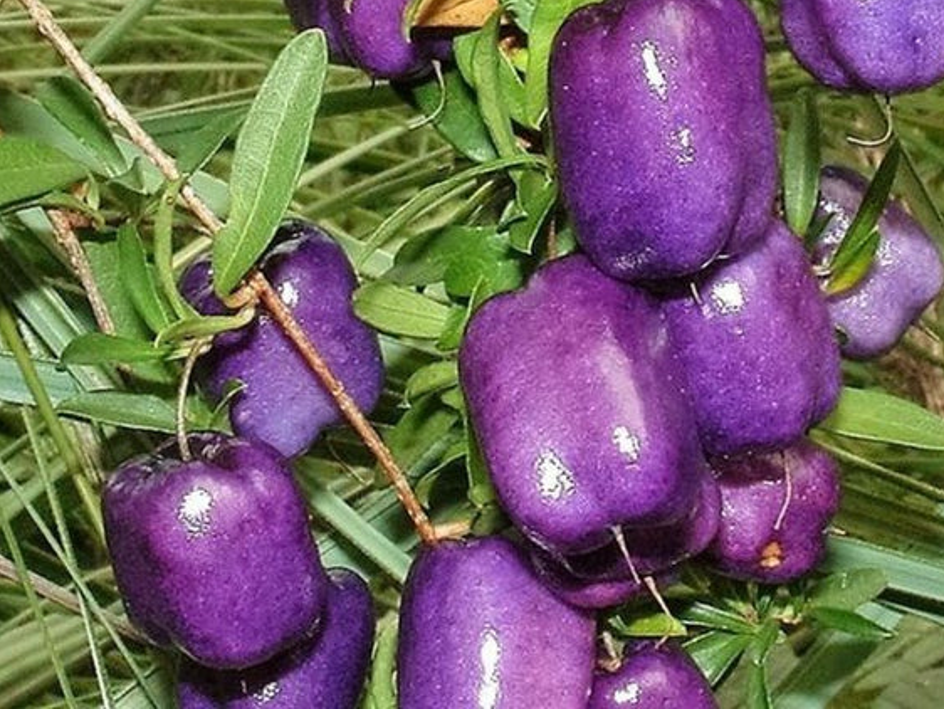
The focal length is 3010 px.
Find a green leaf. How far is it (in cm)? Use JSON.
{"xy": [269, 157], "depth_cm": 22.2}
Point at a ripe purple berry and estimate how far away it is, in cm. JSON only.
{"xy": [664, 128], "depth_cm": 19.7}
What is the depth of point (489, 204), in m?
0.23
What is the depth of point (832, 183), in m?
0.25
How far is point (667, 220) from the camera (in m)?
0.20
